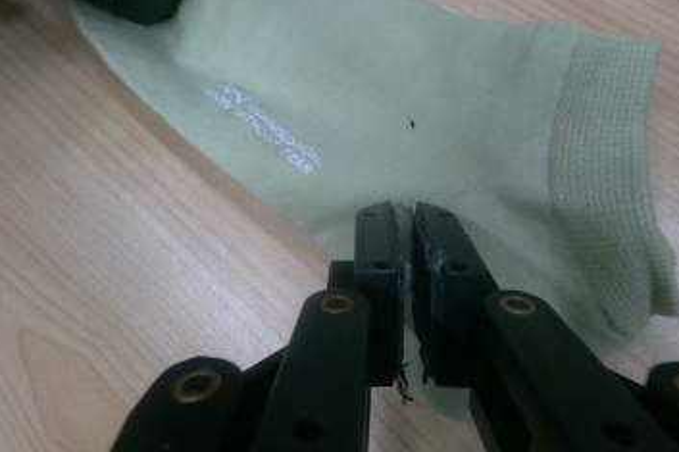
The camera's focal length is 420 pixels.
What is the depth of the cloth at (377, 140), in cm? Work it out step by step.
Actual size: about 13.5 cm
Endpoints: (127, 84), (650, 202)
Size in the image = sqrt((650 - 127)^2 + (202 - 84)^2) = 536 px
Distance = focal length * actual size / size in the image = 420 * 13.5 / 536 = 10.6 cm
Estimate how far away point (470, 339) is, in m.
0.077
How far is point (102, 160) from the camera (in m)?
0.136
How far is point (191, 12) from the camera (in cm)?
13.1
